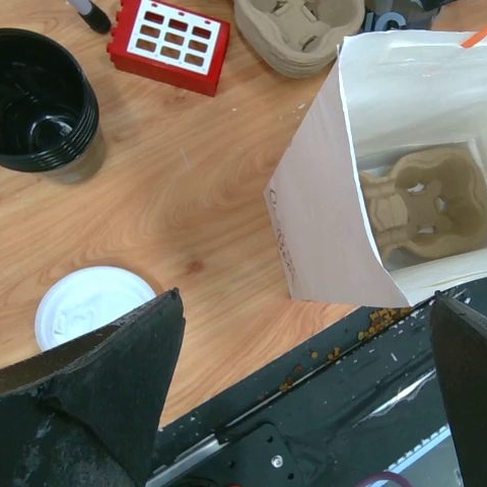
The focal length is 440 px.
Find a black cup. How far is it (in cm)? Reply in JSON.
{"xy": [16, 106], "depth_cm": 34.0}
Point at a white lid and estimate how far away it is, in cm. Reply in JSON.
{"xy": [97, 293], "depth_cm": 36.9}
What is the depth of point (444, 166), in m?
0.446
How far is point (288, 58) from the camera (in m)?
0.384
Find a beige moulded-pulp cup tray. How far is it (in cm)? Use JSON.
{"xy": [294, 29], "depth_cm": 42.9}
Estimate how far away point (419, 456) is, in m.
0.445
